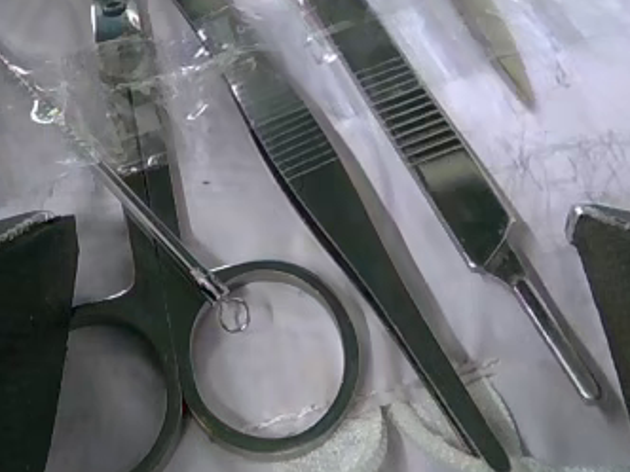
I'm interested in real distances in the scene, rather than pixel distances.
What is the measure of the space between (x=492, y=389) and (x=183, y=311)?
0.043 meters

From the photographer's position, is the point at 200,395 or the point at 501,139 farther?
the point at 501,139

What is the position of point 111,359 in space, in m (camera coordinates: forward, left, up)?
(0.102, 0.028, -0.017)

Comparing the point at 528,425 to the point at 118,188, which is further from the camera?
the point at 118,188

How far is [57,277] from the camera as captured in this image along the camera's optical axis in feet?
0.310

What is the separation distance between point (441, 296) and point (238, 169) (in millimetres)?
40

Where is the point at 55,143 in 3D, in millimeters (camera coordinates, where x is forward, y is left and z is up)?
(126, 45, 16)

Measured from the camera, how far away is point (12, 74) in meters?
0.138

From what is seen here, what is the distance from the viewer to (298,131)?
12.6 centimetres

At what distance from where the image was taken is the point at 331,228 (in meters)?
0.113

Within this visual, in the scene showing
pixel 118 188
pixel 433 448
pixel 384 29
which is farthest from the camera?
pixel 384 29

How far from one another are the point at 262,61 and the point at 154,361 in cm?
6.3

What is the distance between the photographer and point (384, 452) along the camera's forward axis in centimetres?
9.4

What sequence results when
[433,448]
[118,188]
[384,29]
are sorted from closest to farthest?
[433,448] < [118,188] < [384,29]

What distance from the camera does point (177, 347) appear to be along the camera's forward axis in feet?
0.334

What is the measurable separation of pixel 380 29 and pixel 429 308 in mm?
60

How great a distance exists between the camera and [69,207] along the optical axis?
0.118 m

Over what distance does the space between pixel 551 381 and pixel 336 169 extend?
0.147ft

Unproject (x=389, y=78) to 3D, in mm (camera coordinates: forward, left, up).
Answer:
(133, -13, 28)

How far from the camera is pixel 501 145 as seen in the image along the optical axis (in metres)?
0.125

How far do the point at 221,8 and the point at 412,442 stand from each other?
0.097m

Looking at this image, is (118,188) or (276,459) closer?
(276,459)

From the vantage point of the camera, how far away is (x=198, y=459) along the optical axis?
0.094m
